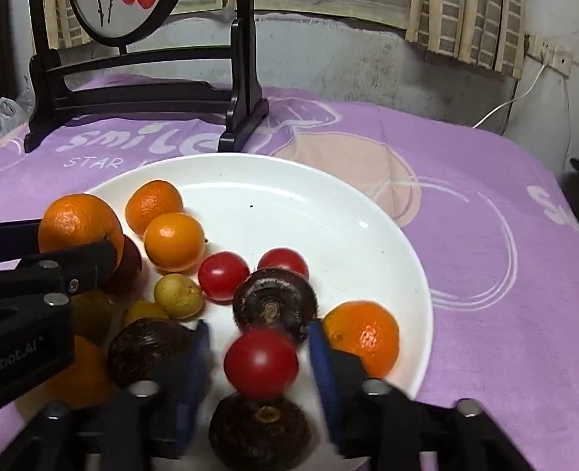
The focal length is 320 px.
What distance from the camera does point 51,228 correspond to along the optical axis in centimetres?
11.7

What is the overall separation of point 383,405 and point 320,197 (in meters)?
0.186

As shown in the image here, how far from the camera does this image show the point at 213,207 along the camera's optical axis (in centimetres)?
24.6

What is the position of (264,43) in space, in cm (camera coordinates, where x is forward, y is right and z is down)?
(83.3, -6.4, -58.2)

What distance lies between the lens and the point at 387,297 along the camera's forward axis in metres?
0.178

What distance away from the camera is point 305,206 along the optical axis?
0.242m

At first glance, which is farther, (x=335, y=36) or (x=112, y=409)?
(x=335, y=36)

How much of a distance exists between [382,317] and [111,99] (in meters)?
0.436

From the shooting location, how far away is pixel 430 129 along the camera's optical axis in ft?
1.247

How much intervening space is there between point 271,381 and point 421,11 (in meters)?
0.851

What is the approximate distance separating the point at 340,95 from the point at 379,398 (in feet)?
3.179

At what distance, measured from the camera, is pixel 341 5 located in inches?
28.23

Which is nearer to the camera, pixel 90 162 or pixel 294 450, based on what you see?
pixel 294 450

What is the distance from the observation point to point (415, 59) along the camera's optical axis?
0.771 metres

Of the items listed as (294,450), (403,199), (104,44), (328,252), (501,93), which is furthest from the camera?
(501,93)

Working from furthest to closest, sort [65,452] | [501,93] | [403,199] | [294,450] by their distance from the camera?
[501,93] → [403,199] → [294,450] → [65,452]

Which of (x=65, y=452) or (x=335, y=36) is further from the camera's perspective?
(x=335, y=36)

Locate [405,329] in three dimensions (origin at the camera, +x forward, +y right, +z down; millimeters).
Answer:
(155, 62, 49)

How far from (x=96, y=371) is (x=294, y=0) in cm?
97.5

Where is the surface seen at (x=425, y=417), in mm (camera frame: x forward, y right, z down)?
(69, 37, 47)

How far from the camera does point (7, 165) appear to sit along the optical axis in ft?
1.004

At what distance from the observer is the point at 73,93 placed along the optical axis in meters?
0.370

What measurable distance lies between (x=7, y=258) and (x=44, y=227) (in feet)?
0.081
